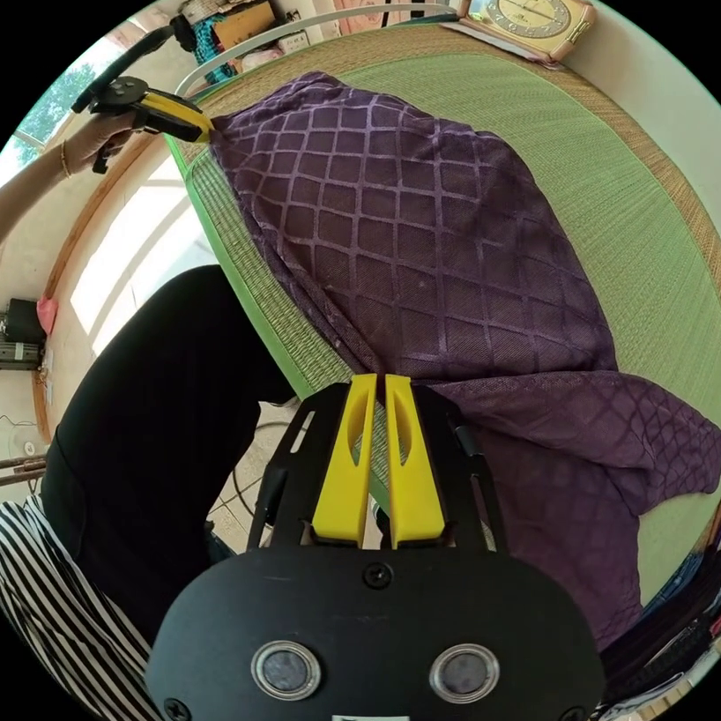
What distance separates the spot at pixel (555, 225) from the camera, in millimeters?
138

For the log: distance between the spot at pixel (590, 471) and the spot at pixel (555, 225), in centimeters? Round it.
19

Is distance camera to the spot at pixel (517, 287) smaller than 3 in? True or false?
False.

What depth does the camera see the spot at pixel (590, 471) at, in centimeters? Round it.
13

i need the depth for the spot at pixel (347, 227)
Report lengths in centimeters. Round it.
17

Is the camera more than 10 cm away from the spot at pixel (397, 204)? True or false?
True.

